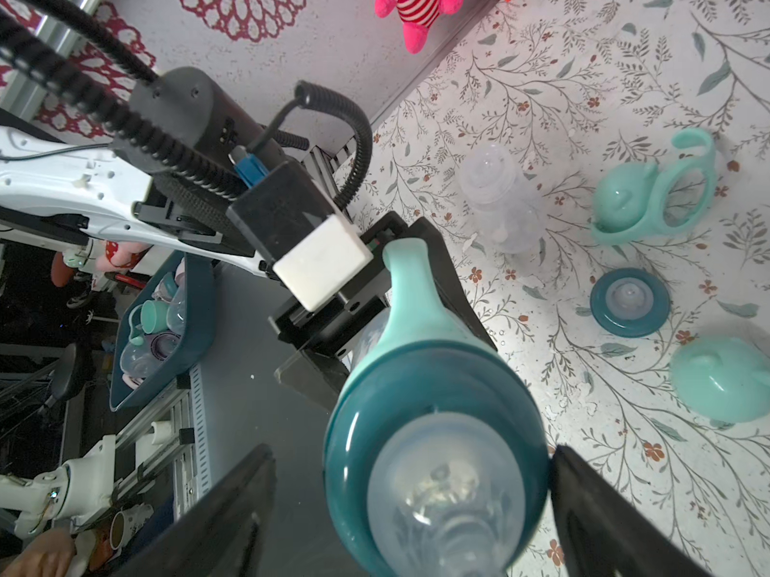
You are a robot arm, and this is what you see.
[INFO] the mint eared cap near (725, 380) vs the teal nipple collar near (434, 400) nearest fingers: The teal nipple collar.
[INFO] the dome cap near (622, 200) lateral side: Right.
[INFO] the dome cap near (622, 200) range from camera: 13 in.
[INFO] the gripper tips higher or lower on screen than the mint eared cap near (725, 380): Lower.
